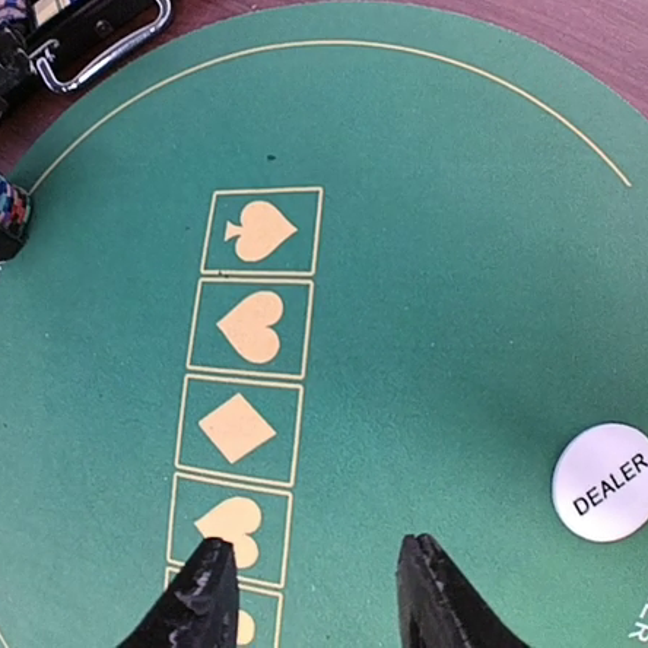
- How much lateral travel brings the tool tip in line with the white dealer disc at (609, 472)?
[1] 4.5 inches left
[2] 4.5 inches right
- [2]
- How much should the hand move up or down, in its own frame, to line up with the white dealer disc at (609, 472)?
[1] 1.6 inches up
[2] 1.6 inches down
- [2]
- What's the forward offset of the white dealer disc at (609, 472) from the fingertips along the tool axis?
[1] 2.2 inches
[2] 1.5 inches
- [1]
